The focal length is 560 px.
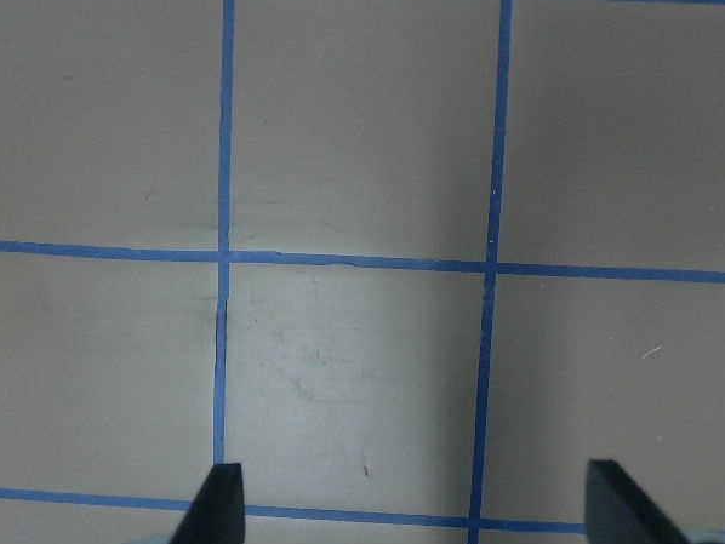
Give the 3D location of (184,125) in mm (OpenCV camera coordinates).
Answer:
(-157, -130, 499)

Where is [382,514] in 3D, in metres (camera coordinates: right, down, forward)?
(0.019, 0.226, 0.522)

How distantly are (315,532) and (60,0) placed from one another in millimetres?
533

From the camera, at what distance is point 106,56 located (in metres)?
0.496

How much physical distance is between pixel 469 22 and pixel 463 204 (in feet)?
0.511

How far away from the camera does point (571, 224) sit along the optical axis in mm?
492

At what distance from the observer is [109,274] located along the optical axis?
51.3 cm

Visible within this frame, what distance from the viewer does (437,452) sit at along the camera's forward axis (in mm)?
515

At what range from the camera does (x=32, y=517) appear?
0.537 meters

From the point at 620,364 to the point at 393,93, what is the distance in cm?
31.4

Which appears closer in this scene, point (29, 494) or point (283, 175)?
point (283, 175)

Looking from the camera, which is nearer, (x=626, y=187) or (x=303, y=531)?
(x=626, y=187)

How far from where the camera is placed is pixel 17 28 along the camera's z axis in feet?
1.632

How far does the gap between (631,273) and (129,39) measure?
19.23 inches

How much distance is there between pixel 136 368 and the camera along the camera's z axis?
520mm

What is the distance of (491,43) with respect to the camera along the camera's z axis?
1.580 ft

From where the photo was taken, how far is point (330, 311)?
508 millimetres

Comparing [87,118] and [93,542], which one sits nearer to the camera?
[87,118]

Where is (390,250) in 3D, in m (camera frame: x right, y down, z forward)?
(0.025, -0.020, 0.501)

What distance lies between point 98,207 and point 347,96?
245 mm

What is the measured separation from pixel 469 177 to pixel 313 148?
0.460 feet
